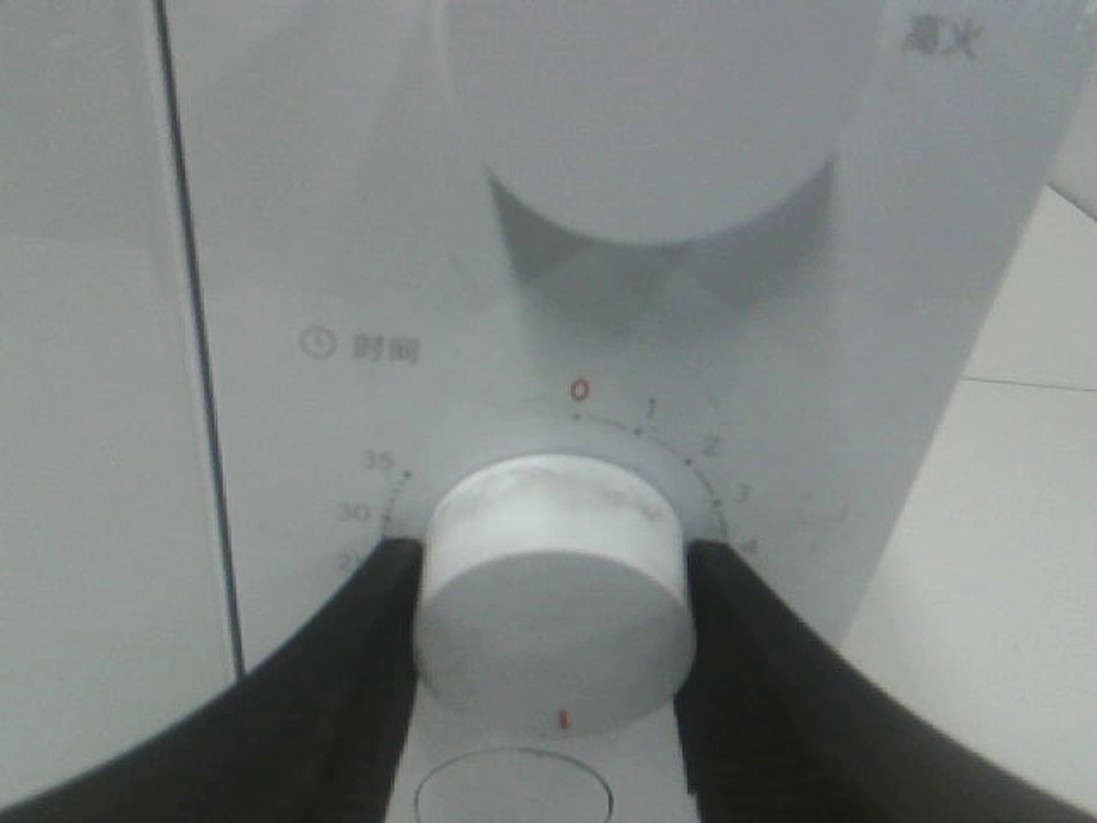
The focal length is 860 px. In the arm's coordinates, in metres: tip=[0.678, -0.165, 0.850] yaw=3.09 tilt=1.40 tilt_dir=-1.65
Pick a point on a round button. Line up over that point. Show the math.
Round button: pixel (515, 799)
Where the gripper would land: (551, 603)
Gap right in the image ≈ 0.001 m
Gap up in the image ≈ 0.007 m, ignoring height (the point only appears below the landing spot because of the viewpoint)
Image right, in the arm's axes = (cos(yaw), sin(yaw)) = (cos(3.09), sin(3.09)) = (-0.999, 0.052)
Image up, in the arm's axes = (-sin(yaw), cos(yaw)) = (-0.052, -0.999)
Move = gap right · image right + gap up · image up = 0.001 · (-0.999, 0.052) + 0.007 · (-0.052, -0.999) = (-0.001, -0.007) m
Goal = tip + move = (0.678, -0.165) + (-0.001, -0.007) = (0.677, -0.172) m
Distance to move = √((-0.001)² + (-0.007)²) = 0.007 m
Lined up before moving (within 0.02 m)? 0.007 < 0.02, so yes
